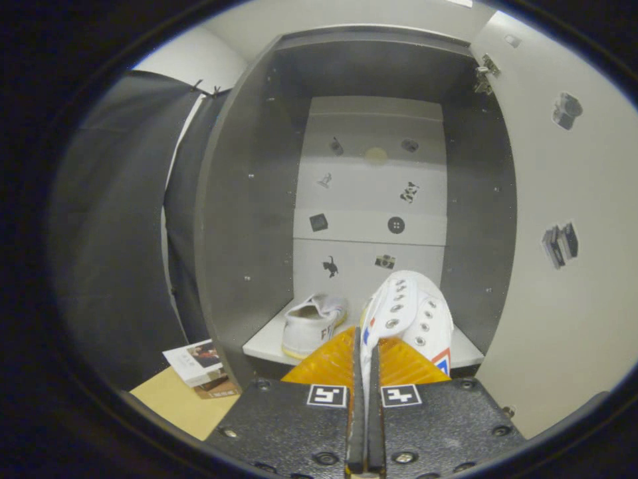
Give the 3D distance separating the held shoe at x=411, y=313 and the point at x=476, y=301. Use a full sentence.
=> The real-world distance between the held shoe at x=411, y=313 and the point at x=476, y=301 is approximately 221 millimetres.
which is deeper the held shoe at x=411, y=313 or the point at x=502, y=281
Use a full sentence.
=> Checking the held shoe at x=411, y=313 against the point at x=502, y=281, the farther from the camera turns out to be the point at x=502, y=281.
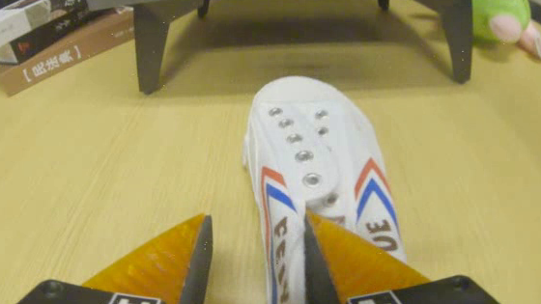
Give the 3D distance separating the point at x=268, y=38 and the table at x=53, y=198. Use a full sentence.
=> The real-world distance between the point at x=268, y=38 and the table at x=53, y=198 is approximately 347 millimetres.
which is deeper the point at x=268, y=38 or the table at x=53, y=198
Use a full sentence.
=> Checking the point at x=268, y=38 against the table at x=53, y=198, the farther from the camera turns out to be the point at x=268, y=38.
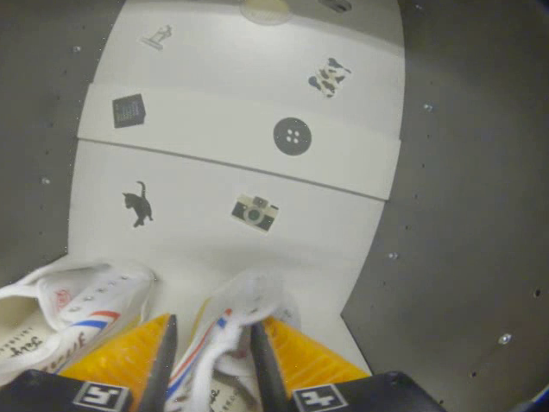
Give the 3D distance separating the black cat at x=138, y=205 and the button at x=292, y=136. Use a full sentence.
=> The real-world distance between the black cat at x=138, y=205 and the button at x=292, y=136 is approximately 179 millimetres.
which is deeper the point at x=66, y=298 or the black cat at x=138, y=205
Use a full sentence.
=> Checking the point at x=66, y=298 against the black cat at x=138, y=205, the farther from the camera turns out to be the black cat at x=138, y=205.
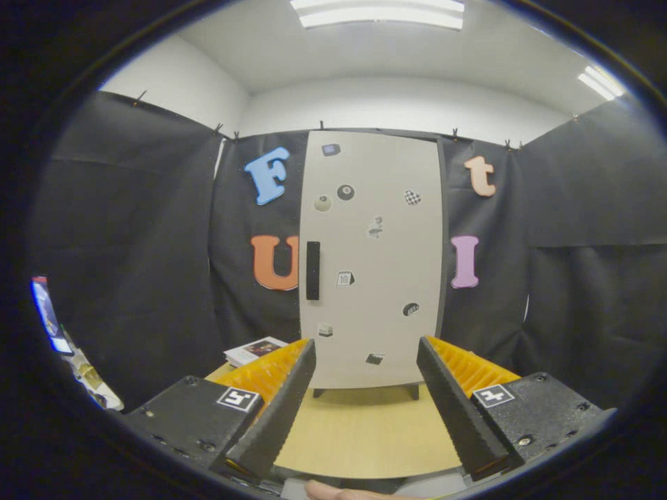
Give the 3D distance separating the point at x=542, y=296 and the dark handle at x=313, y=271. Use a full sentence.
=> The real-world distance between the point at x=542, y=296 and the dark handle at x=313, y=271 is approximately 1208 millimetres.
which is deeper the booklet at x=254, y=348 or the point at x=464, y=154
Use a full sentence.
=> Checking the booklet at x=254, y=348 against the point at x=464, y=154, the farther from the camera turns out to be the point at x=464, y=154.
